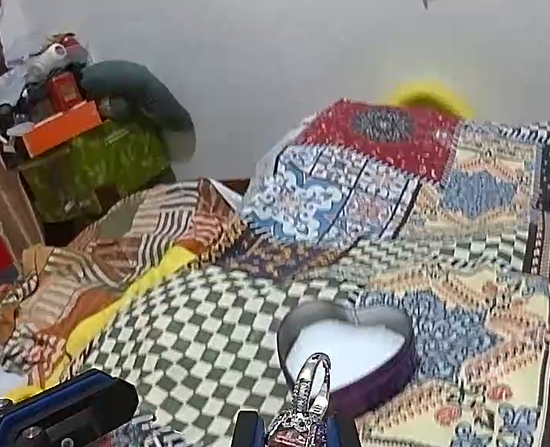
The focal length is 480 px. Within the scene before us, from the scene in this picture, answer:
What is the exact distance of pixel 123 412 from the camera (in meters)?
0.168

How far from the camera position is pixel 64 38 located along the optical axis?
175.1 cm

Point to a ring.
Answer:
(308, 411)

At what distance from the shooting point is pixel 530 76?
49.42 inches

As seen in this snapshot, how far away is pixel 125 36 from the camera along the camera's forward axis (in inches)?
70.59

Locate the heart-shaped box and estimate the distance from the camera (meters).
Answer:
[349, 360], 0.328 meters

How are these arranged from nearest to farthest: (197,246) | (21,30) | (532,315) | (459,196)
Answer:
(532,315), (459,196), (197,246), (21,30)

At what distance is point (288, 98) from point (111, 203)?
709mm

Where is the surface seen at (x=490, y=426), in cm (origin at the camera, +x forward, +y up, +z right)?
(24.4, -11.6, 12.9)

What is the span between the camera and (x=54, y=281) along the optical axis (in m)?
0.972

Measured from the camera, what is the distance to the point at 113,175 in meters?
1.687

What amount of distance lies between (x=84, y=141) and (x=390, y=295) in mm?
1459

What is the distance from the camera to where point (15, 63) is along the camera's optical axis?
6.114ft

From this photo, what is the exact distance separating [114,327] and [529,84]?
1.348m

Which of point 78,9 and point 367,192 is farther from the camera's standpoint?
point 78,9

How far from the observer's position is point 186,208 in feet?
3.874

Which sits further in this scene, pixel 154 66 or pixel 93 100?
pixel 154 66

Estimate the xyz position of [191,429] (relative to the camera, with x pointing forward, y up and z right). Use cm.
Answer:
(32.9, -15.1, -6.3)

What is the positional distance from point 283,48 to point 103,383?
155.5cm
